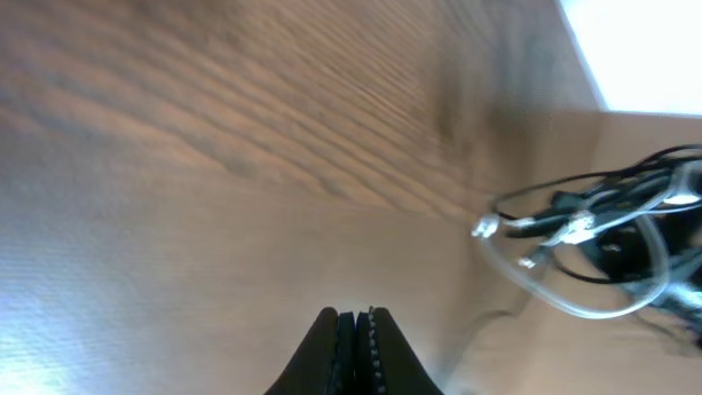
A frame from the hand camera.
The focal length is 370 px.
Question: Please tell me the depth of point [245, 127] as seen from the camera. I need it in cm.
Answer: 23.8

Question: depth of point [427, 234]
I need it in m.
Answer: 0.431

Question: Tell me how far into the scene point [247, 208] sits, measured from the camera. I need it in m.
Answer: 0.253

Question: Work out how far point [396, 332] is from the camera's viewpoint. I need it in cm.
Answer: 7.8

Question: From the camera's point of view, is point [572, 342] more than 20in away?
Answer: Yes.

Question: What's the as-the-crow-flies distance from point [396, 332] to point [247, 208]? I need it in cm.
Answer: 19.3

